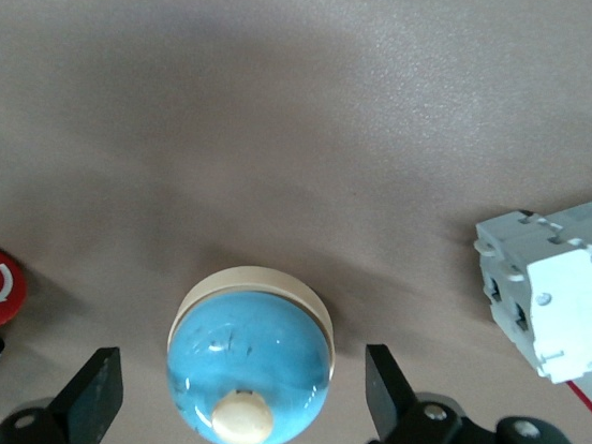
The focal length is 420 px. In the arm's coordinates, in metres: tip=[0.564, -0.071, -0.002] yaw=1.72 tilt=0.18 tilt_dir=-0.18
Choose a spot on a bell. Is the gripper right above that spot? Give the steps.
Bell: at (248, 372)
Where the gripper would land: (243, 353)
Gap right in the image ≈ 0.005 m
Gap up in the image ≈ 0.016 m, ignoring height (the point only appears below the landing spot because of the viewpoint)
Image right, in the arm's axes = (cos(yaw), sin(yaw)) = (cos(1.72), sin(1.72)) = (-0.149, 0.989)
Image up, in the arm's axes = (-sin(yaw), cos(yaw)) = (-0.989, -0.149)
Move = gap right · image right + gap up · image up = 0.005 · (-0.149, 0.989) + 0.016 · (-0.989, -0.149) = (-0.017, 0.003) m
New position = tip + move = (0.564, -0.071) + (-0.017, 0.003) = (0.547, -0.068) m
Length of the move = √((-0.017)² + 0.003²) = 0.017 m
Lined up (within 0.02 m)? 0.017 < 0.02, so yes
